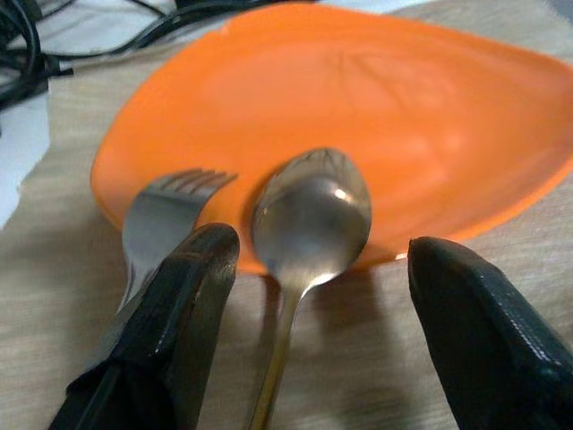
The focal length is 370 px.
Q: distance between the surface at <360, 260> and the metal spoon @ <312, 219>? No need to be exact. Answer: The real-world distance between the surface at <360, 260> and the metal spoon @ <312, 219> is approximately 2 centimeters.
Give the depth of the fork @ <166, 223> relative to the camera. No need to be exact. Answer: Looking through the camera, the fork @ <166, 223> is about 13 centimeters away.
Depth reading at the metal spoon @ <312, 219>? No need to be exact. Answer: The camera sees the metal spoon @ <312, 219> at a depth of 12 centimeters.
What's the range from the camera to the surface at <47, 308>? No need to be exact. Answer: The distance between the lens and the surface at <47, 308> is 13 centimeters.
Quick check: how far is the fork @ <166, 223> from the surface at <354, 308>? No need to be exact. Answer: The fork @ <166, 223> and the surface at <354, 308> are 7 centimeters apart.
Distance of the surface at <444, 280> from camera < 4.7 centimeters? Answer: no
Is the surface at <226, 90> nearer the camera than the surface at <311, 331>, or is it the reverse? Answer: Between the surface at <226, 90> and the surface at <311, 331>, the one more in the foreground is the surface at <311, 331>.
